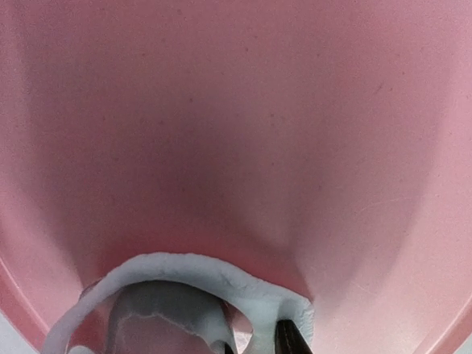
Query: Tell the distance of the fingers tips to the dough seen at (185, 268).
Options: 41 mm | 85 mm
Result: 41 mm
